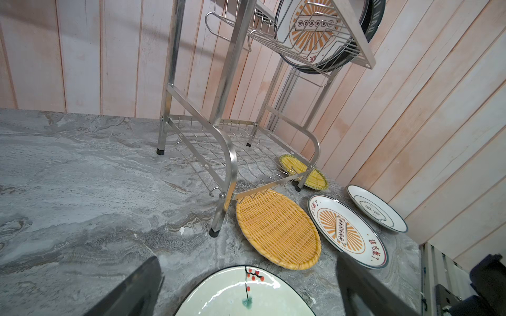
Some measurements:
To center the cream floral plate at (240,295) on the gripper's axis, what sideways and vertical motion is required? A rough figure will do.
1 cm left, 16 cm down.
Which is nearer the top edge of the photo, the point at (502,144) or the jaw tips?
The point at (502,144).
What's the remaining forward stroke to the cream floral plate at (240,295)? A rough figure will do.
7 cm forward.
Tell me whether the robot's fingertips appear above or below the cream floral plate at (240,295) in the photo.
Above.
